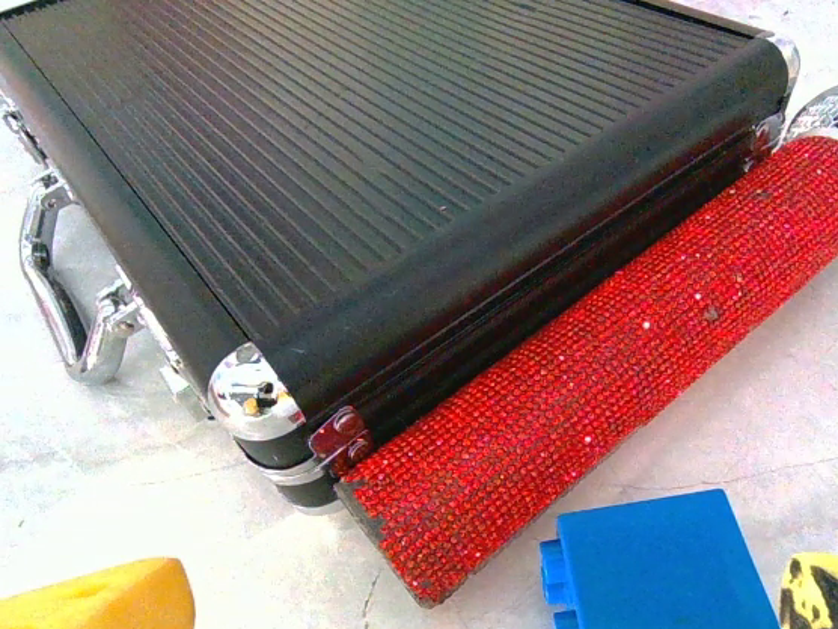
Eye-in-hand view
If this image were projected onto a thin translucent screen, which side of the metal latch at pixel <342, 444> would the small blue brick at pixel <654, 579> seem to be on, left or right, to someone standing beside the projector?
right
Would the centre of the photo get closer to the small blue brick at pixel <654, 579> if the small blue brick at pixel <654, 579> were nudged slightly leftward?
yes
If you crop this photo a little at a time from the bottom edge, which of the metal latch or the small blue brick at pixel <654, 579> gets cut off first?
the small blue brick
